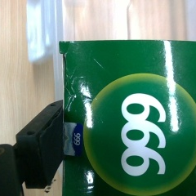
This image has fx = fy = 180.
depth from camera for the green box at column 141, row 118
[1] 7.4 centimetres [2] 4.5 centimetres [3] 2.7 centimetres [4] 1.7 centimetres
1
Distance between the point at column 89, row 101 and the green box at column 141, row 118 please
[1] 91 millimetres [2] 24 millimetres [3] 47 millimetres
2
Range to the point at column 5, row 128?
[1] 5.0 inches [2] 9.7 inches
2
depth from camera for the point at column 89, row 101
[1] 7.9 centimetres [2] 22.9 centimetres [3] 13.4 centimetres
1
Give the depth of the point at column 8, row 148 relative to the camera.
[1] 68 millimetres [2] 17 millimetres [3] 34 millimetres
1
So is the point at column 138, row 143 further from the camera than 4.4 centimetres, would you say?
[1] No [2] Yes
2
